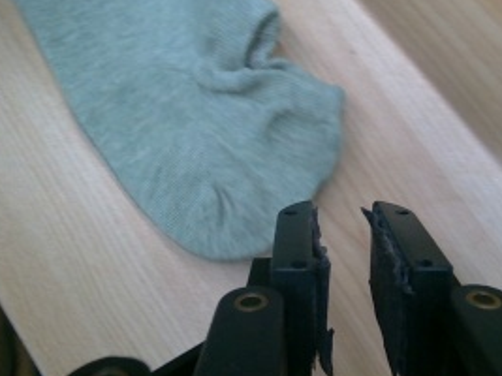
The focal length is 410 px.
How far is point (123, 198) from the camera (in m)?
0.151
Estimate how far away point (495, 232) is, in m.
0.143
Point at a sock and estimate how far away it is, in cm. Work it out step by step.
Pixel: (209, 121)
Edge pixels: (99, 147), (275, 9)
Span in the image = √((275 − 99)² + (147 − 9)²) = 224 px
Physical span ≈ 8.3 cm
Depth = focal length × physical span / span in the image = 410 × 8.3 / 224 = 15.2 cm
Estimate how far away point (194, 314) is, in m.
0.144
